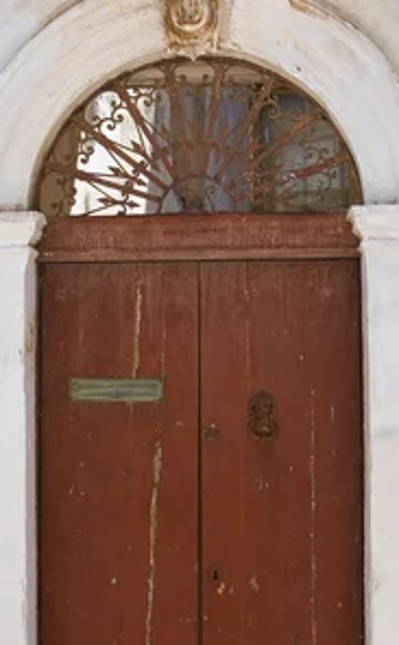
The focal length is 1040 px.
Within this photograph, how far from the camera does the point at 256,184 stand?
431cm

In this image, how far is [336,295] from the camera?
13.8ft

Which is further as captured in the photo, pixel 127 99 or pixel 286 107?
pixel 286 107

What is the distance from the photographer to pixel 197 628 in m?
4.14

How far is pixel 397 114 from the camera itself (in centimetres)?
400

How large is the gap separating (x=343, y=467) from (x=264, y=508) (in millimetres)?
352

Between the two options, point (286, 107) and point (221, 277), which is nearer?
point (221, 277)

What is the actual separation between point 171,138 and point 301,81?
1.82 ft

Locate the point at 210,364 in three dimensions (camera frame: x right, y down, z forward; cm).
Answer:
(4, 17, 420)

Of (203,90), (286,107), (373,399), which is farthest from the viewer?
(286,107)

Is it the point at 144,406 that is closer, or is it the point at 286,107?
the point at 144,406

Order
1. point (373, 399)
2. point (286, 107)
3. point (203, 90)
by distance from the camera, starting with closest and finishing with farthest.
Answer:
point (373, 399)
point (203, 90)
point (286, 107)

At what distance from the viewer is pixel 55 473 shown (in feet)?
13.8

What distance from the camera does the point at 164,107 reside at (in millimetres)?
5740

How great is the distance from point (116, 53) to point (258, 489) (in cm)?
182

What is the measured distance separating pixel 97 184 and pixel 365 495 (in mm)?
1621

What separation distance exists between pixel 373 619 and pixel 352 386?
0.90m

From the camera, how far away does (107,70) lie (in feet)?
13.8

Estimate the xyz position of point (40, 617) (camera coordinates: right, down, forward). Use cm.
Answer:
(-65, 120, 417)

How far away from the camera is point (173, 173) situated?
13.8 ft

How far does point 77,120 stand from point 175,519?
1.67 meters

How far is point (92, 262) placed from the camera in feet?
14.0

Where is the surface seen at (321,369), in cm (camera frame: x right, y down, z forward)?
(49, 19, 417)
